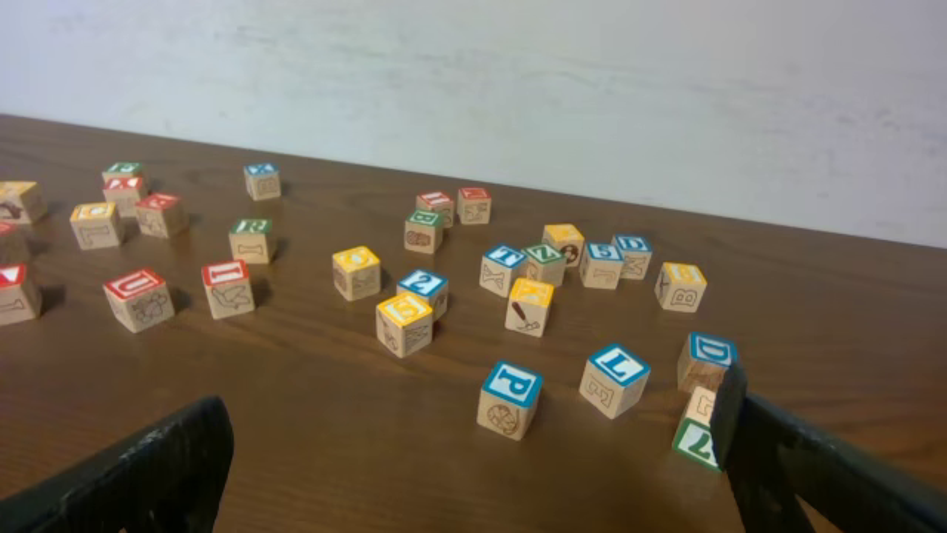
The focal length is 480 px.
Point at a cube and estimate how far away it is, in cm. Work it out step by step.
Location: (514, 384)
Edges: (497, 432), (519, 367)
Size in pixels = sqrt((519 - 497)**2 + (432 - 367)**2) = 69 px
True size ~ 4.1 cm
Distance = focal length * true size / size in pixels = 480 * 4.1 / 69 = 28.5 cm
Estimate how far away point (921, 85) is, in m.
0.49
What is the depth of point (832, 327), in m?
0.42
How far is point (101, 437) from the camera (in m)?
0.27
